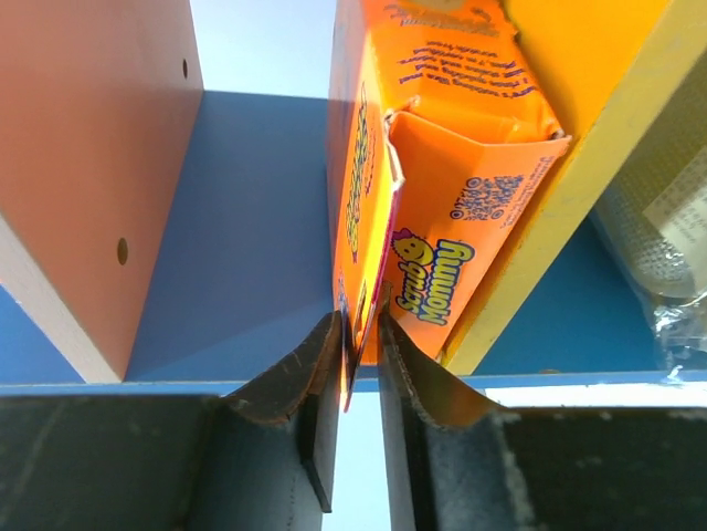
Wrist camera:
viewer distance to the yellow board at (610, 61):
3.2 inches
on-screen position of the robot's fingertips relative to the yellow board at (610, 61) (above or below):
below
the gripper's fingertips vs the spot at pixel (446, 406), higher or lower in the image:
higher
